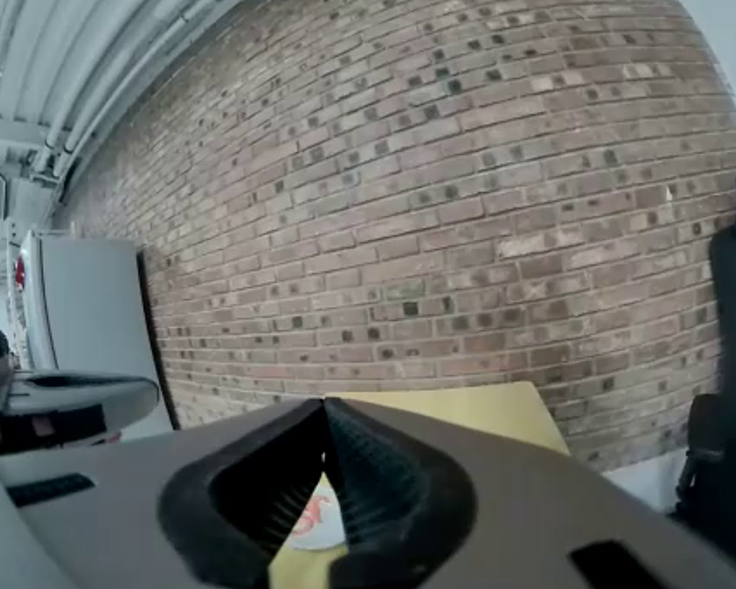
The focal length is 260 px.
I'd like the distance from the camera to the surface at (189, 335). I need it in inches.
42 inches
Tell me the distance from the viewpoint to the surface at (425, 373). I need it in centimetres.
76 centimetres
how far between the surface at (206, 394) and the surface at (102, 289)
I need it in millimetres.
749 millimetres
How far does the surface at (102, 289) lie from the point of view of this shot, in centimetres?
88 centimetres
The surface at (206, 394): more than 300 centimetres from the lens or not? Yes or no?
No
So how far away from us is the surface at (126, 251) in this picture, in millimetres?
1013 millimetres
